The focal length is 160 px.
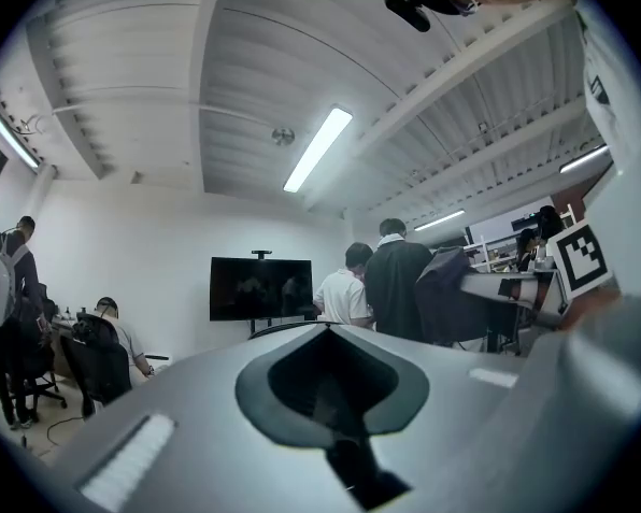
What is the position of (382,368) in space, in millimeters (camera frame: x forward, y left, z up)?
(63, -28, -50)

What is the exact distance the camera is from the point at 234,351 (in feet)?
0.227

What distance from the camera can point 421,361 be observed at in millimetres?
58

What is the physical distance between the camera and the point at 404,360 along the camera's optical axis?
0.061 meters

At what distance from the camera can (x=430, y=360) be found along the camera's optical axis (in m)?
0.057

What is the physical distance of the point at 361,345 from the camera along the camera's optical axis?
0.078 meters

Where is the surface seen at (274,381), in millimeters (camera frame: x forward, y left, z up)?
(61, 20, -56)

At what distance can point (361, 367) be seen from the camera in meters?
0.075

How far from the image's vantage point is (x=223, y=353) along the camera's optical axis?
0.066 m

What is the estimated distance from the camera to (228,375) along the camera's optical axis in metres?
0.051

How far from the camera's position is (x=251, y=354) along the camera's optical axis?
0.068 metres

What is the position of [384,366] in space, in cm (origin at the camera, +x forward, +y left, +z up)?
(6.3, -2.8, -4.9)
